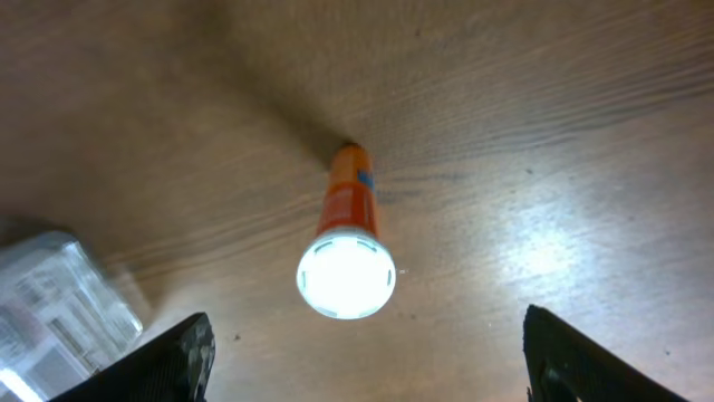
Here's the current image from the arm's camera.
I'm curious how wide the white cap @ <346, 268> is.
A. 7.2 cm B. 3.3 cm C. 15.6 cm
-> B.
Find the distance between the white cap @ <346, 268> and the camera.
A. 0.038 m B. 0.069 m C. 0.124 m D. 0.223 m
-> C.
